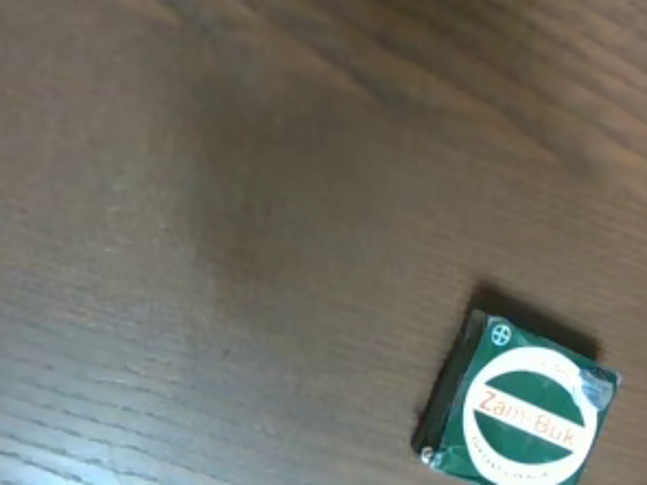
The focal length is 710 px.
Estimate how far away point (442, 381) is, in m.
0.284
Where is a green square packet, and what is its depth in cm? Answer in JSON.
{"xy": [525, 394], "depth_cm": 27.0}
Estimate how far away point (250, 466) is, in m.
0.265
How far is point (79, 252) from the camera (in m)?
0.247
